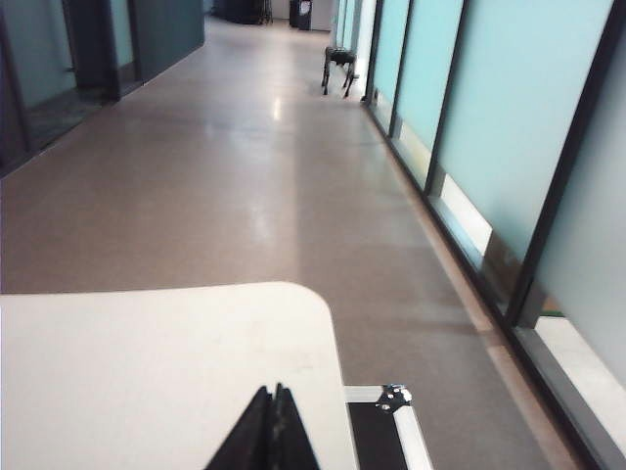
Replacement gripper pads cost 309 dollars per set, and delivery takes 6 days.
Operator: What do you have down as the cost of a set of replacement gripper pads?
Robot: A set of replacement gripper pads costs 309 dollars.
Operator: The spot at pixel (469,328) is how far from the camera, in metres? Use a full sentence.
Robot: In camera coordinates, the spot at pixel (469,328) has a depth of 1.50 m.
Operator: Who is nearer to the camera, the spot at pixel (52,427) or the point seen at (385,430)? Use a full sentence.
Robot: Of the spot at pixel (52,427) and the point seen at (385,430), nearest the camera position is the spot at pixel (52,427).
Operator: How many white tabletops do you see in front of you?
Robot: I see one white tabletop.
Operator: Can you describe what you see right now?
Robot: I see a long hallway with a smooth brownish floor and frosted glass panels, a dark four-legged robot-like object further along by the right wall, and a white tabletop with the corner of a black case with silver edges beside it up close.
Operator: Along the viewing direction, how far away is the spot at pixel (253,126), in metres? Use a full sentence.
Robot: The spot at pixel (253,126) is at a depth of 3.31 m.
